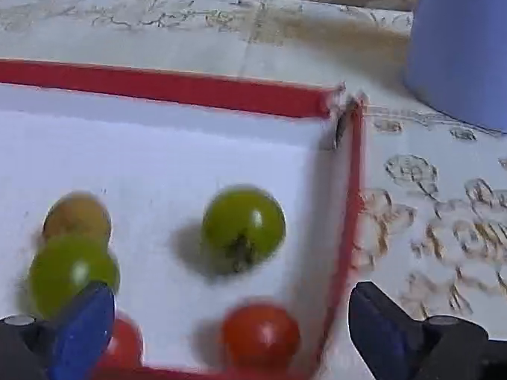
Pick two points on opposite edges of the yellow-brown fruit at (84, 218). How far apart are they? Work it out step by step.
Actual span ≈ 2.7 cm
Edges: (45, 217), (110, 219)
Span in pixels = √((110 − 45)² + (219 − 217)²) = 65 px
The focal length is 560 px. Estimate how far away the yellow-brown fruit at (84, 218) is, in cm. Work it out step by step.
Depth = focal length × actual span ÷ span in pixels = 560 × 2.7 ÷ 65 = 23.3 cm
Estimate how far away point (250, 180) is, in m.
0.28
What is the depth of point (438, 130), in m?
0.35
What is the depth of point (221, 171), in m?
0.28
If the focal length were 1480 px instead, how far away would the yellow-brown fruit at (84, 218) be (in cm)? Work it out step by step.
Depth = focal length × actual span ÷ span in pixels = 1480 × 2.7 ÷ 65 = 61.5 cm
